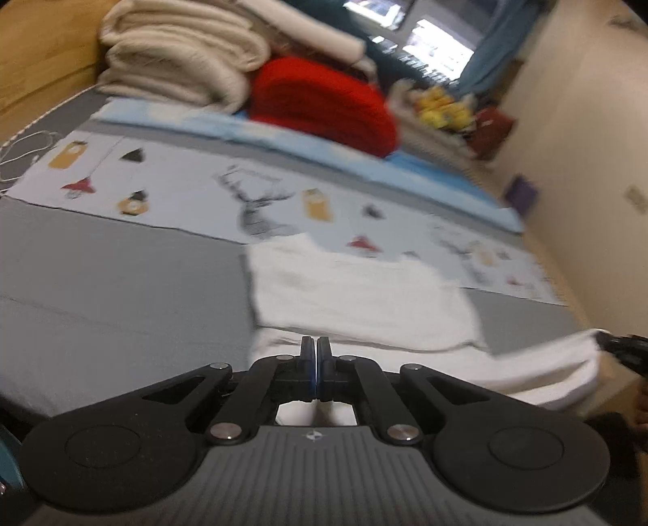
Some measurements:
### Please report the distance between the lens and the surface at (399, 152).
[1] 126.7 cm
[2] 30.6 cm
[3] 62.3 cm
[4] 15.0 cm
[1] 126.7 cm

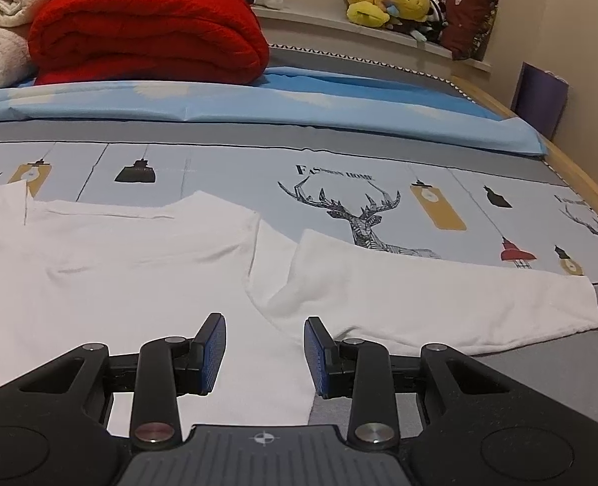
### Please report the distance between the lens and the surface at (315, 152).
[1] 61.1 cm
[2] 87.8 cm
[1] 61.1 cm

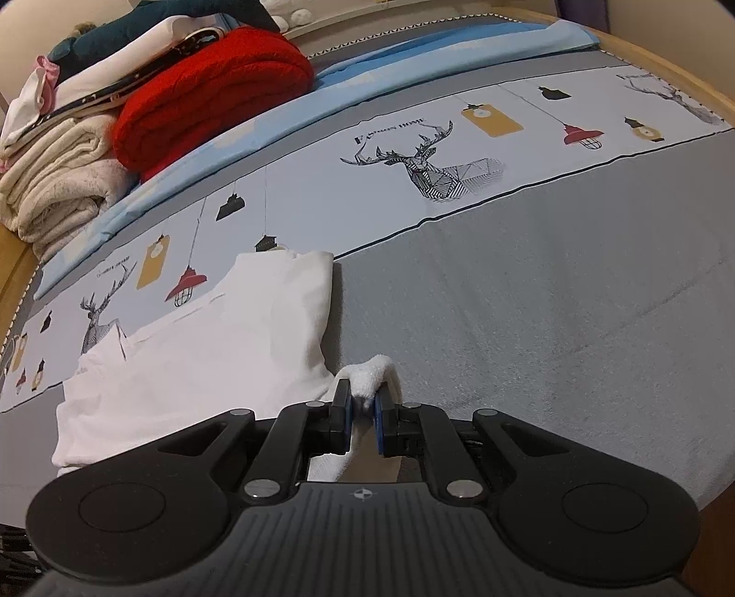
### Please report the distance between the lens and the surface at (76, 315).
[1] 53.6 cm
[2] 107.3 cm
[1] 53.6 cm

